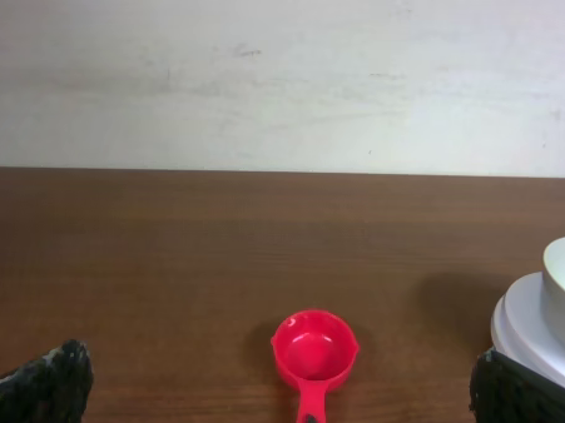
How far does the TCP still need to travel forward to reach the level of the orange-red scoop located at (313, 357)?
Around 154mm to go.

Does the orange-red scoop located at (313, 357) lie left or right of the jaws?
Pretty sure it's right.

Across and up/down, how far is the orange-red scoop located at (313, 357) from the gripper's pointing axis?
It's 19mm right and 144mm down.

